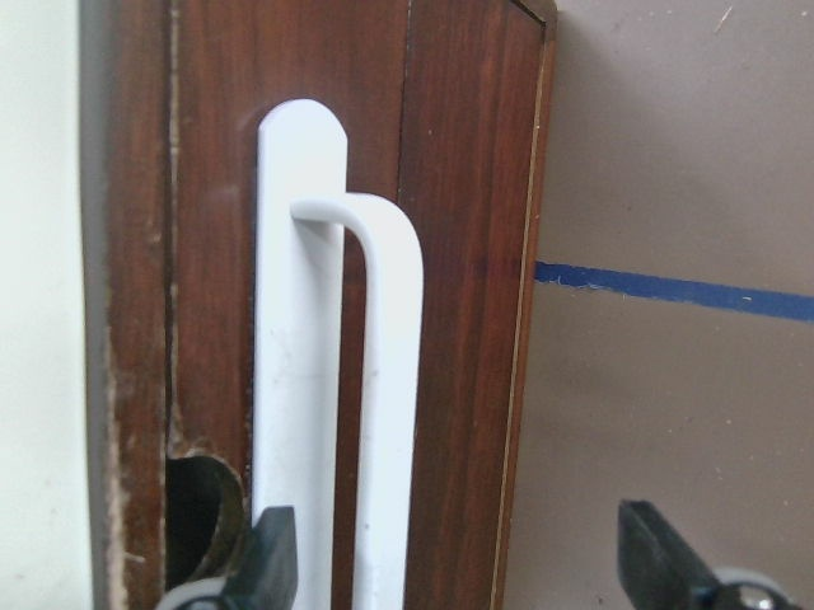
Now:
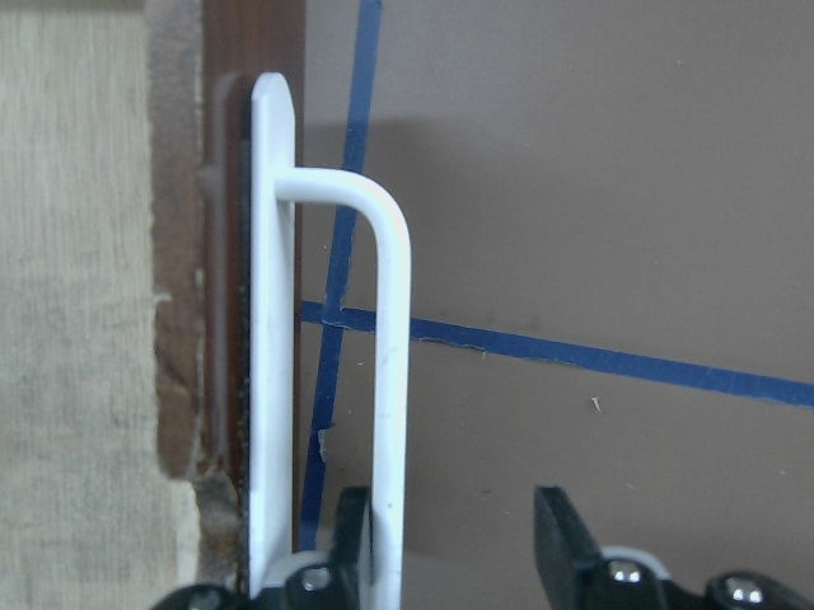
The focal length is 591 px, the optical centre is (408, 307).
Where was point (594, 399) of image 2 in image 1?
out of view
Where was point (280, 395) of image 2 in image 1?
moved
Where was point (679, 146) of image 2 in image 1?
out of view
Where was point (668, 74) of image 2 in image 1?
out of view
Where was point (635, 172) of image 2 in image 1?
out of view
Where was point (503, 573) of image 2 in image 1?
out of view
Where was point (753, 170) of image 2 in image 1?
out of view
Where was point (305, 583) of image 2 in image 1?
on the gripper
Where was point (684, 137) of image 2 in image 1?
out of view
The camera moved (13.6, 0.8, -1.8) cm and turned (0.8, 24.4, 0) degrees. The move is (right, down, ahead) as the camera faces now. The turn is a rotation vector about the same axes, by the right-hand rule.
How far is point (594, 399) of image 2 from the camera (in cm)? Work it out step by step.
Match in image 1: out of view, so can't triangulate
Depth by eye ≈ 25.2 cm
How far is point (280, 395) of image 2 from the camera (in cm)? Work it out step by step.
Match in image 1: it moved, so can't triangulate
Depth by eye ≈ 13.0 cm
